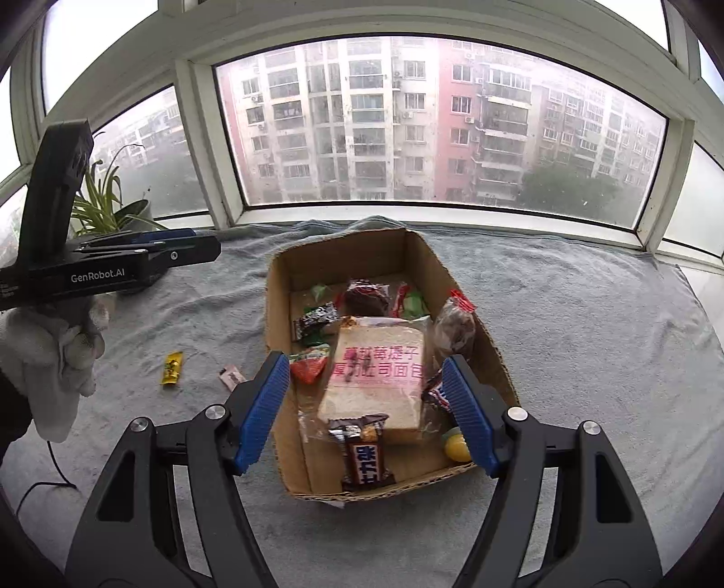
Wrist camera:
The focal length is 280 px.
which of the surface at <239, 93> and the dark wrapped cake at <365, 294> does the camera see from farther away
the surface at <239, 93>

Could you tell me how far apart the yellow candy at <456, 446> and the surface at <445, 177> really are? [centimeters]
37.5 cm

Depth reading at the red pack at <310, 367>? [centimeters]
23.0 cm

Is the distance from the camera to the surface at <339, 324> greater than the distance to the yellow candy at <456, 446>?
yes

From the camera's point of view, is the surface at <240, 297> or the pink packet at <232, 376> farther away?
the surface at <240, 297>

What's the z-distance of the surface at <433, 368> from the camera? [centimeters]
20.5 cm

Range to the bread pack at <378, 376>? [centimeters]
20.4 cm

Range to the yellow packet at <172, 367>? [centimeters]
24.9 cm

